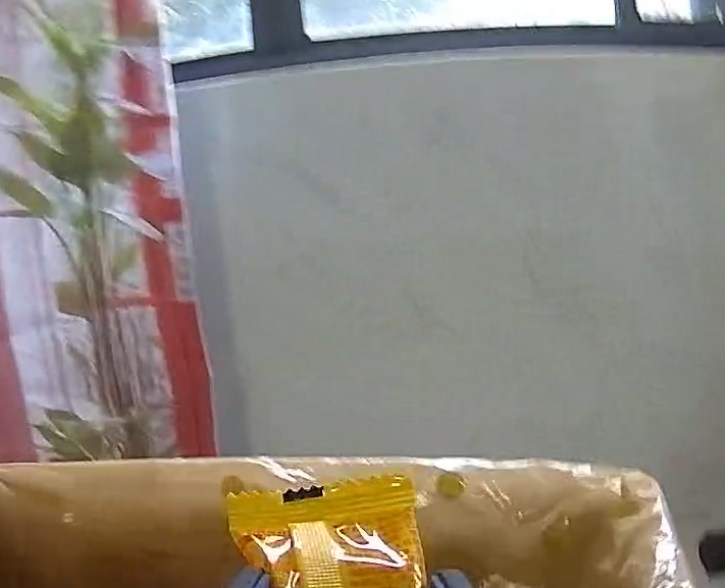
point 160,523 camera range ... 0.29 metres
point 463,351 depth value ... 1.47 metres
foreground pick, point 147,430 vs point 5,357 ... point 5,357
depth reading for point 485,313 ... 1.45 metres
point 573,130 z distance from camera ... 1.37 metres
